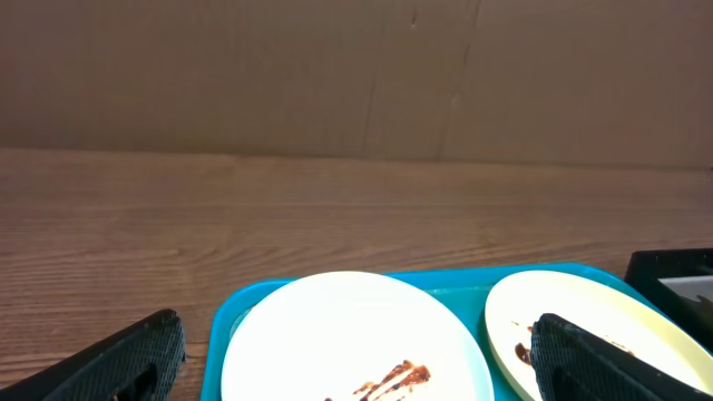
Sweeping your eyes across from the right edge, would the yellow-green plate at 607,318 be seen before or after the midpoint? Before.
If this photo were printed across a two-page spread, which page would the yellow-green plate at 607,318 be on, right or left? Right.
